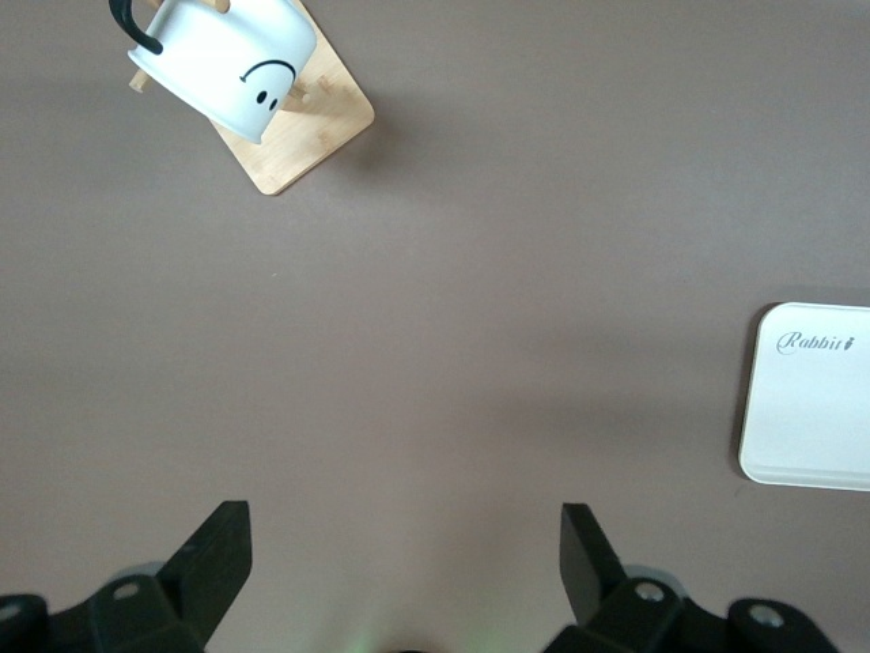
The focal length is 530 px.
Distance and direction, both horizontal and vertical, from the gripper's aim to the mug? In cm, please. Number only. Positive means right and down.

[-12.0, -21.8]

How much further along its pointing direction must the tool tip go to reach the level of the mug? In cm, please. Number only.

18.7

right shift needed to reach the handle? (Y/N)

N

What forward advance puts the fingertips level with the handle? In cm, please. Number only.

16.8

